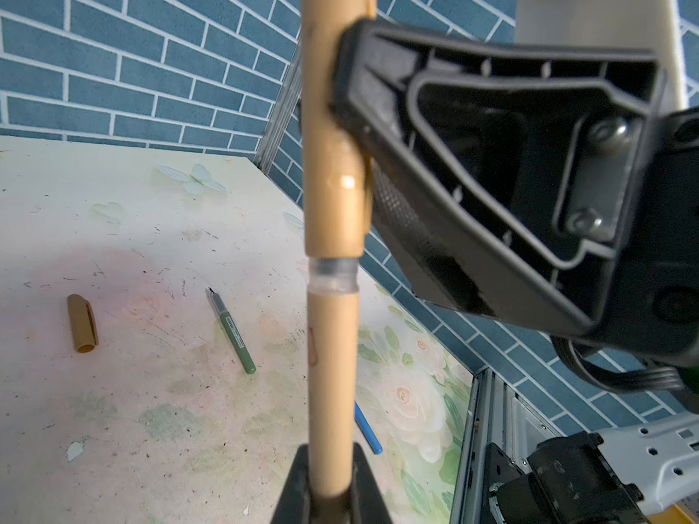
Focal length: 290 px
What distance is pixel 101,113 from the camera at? approximately 443 mm
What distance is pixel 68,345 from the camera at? approximately 239 mm
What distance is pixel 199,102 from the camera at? approximately 563 mm
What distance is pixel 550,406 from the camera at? approximately 627 mm
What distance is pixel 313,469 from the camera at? approximately 68 mm
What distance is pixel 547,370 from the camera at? approximately 616 mm
